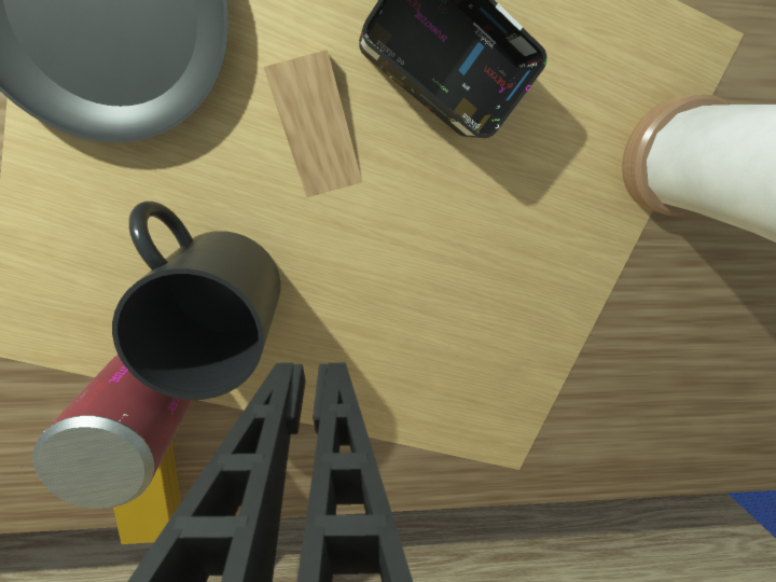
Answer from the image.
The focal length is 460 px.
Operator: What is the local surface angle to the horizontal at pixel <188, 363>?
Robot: About 90 degrees
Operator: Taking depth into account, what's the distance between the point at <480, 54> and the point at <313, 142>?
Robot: About 0.133 m
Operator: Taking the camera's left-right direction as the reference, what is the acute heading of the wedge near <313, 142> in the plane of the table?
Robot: About 76 degrees
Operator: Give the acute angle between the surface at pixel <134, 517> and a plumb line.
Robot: About 90 degrees
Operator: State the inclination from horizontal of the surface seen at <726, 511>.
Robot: About 90 degrees
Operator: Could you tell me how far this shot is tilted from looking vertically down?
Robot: About 21 degrees
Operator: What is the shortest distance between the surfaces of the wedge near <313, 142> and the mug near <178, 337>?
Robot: About 0.052 m
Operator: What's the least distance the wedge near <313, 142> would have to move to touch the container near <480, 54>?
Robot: About 0.022 m
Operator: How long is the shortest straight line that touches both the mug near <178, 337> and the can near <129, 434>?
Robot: About 0.014 m
